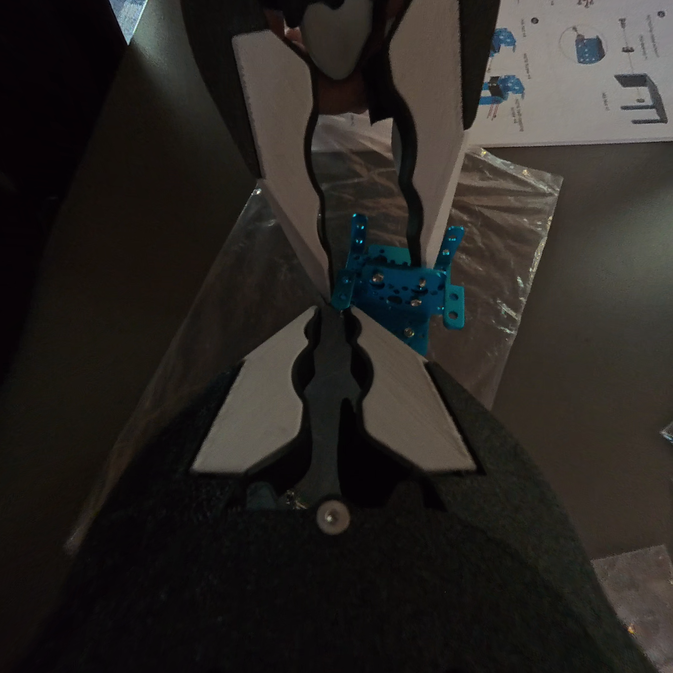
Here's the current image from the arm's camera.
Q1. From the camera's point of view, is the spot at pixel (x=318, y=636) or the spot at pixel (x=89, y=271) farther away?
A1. The spot at pixel (x=89, y=271).

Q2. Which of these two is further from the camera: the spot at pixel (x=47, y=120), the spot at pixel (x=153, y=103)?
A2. The spot at pixel (x=153, y=103).

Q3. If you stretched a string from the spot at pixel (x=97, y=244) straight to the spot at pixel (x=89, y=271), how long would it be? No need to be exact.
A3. 2 centimeters.

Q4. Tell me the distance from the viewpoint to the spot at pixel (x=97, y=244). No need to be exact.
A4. 17 centimeters.

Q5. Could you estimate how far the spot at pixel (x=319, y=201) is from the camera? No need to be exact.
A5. 12 centimeters.

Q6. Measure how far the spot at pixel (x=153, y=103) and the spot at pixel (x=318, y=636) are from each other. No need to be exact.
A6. 28 centimeters.

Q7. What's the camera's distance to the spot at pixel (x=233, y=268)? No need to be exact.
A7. 17 centimeters.

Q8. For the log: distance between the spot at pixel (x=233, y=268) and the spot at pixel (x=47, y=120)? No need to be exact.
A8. 13 centimeters.

